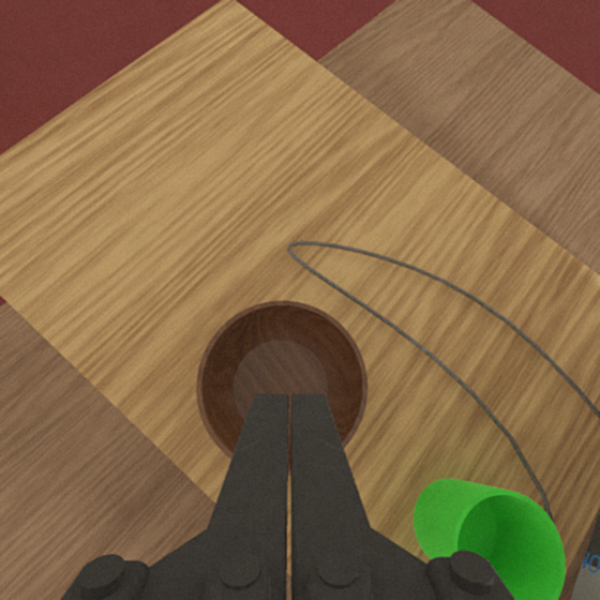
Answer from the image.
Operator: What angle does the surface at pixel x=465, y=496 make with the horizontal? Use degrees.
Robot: 87
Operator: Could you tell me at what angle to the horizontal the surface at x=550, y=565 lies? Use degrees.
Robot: 87
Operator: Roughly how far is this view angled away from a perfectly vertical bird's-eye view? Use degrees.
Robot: 17
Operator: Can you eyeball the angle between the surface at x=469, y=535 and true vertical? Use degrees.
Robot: 90
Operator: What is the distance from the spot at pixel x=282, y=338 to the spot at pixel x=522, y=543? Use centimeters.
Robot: 16.8
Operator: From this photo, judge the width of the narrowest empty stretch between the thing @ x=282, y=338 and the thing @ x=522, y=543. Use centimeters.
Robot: 5.7
